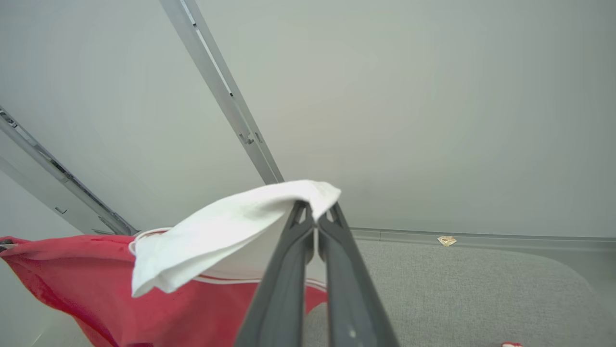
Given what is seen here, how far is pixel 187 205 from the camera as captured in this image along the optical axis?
103.5 cm

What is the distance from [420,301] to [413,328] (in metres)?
0.042

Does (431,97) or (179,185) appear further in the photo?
(179,185)

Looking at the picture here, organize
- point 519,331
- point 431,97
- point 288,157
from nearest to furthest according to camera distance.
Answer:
point 519,331 < point 431,97 < point 288,157

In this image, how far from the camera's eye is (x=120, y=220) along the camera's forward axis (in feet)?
4.537

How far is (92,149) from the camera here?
3.217 feet

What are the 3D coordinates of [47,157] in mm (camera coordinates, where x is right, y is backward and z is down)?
(-1246, -1094, -69)

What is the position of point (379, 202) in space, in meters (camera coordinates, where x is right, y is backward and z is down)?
(0.216, -0.710, 0.091)

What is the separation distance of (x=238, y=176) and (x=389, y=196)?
19.20 inches

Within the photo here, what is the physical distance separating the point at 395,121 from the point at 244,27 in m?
0.384

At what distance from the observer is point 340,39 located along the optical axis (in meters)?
0.462

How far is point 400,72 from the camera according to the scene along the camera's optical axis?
0.466 metres

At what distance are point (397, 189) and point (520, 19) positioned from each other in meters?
0.425

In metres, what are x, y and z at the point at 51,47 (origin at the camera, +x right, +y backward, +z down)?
(-0.778, -0.682, -0.379)

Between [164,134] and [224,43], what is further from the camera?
[164,134]

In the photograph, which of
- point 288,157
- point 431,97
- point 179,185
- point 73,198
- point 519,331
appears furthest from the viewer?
point 73,198

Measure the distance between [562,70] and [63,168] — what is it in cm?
186.2

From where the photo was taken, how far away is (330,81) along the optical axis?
0.520 meters

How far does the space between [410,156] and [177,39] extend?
623 millimetres

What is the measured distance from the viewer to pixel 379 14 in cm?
41.7

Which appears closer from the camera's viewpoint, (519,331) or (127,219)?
(519,331)

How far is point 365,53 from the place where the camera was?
465 mm

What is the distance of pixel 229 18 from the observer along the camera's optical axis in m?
0.497
